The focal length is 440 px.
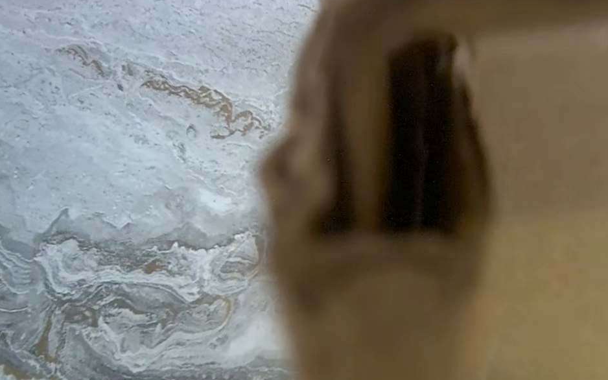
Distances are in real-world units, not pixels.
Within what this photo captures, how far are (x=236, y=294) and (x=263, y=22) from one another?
0.437 feet

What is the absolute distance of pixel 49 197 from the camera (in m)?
0.233

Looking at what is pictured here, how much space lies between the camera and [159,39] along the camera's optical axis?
25.8 centimetres

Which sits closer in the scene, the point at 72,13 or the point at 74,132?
the point at 74,132

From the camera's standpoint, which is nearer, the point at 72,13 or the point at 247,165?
the point at 247,165

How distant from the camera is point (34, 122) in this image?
25.5cm

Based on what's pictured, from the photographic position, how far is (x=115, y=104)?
0.810 ft

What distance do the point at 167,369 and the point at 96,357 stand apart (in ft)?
0.099

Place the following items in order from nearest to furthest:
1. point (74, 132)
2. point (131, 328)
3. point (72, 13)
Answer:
point (131, 328) < point (74, 132) < point (72, 13)

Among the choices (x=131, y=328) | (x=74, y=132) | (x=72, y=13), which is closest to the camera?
(x=131, y=328)

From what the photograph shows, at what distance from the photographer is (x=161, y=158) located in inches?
8.91

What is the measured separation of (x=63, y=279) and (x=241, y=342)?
0.276 ft

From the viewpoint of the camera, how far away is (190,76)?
24.3 centimetres

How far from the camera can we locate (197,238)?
8.00 inches

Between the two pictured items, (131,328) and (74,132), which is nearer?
(131,328)

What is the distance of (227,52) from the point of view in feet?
0.798

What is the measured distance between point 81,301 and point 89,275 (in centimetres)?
1.0

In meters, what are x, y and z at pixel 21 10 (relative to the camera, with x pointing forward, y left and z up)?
(0.291, 0.143, 0.086)

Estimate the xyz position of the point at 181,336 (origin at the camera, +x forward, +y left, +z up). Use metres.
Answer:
(0.186, 0.047, -0.056)

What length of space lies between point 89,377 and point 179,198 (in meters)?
0.075

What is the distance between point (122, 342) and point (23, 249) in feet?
0.214

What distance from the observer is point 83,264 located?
213 millimetres

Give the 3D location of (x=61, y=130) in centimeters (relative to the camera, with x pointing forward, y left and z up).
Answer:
(24.8, 11.0, 2.4)
